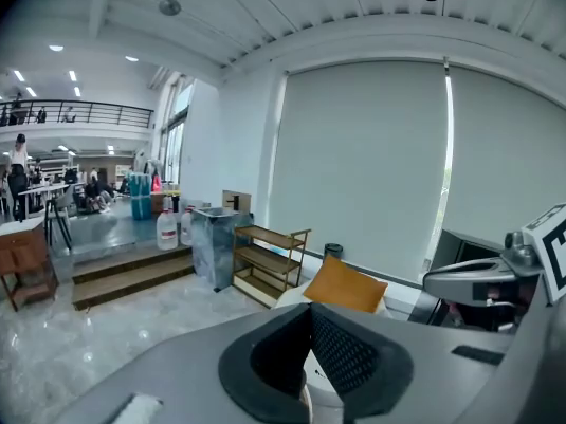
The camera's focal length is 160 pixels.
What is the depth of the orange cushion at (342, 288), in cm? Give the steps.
True size ≈ 49.8 cm
Endpoints: (316, 275), (376, 305)
Size in pixels = √((376 - 316)² + (305 - 275)²) = 67 px
Depth = focal length · true size / size in pixels = 160 · 49.8 / 67 = 118.9 cm
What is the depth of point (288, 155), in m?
1.667
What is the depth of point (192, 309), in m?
1.155
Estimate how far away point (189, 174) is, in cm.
241.8
